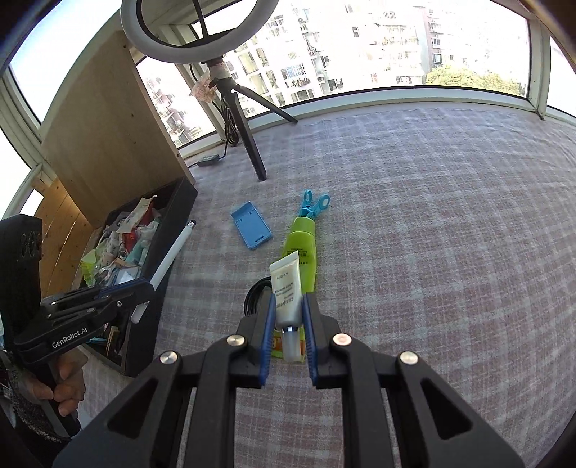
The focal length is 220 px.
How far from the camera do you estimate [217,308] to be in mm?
253

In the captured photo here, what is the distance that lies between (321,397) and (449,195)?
27.7 cm

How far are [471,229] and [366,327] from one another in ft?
0.556

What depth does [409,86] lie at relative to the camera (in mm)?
353

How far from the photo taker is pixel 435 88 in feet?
1.092

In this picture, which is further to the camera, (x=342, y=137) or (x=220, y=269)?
(x=342, y=137)

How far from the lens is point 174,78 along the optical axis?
35.8 centimetres

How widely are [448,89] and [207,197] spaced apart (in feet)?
1.950

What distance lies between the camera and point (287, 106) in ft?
1.435

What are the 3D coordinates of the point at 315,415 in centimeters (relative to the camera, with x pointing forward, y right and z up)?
(15.6, 2.5, -16.3)

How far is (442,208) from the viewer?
0.222 metres

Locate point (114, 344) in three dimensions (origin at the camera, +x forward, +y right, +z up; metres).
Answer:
(0.233, -0.268, -0.160)

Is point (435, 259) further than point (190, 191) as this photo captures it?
No

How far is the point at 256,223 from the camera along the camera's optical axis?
299 millimetres

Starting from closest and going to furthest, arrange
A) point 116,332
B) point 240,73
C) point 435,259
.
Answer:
1. point 435,259
2. point 116,332
3. point 240,73

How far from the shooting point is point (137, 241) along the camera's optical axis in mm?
332

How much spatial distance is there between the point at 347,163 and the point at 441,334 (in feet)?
0.862

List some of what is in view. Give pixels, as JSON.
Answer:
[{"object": "small white cream tube", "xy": [288, 292]}, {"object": "wooden panel", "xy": [108, 137]}, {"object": "green tube", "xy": [302, 248]}]
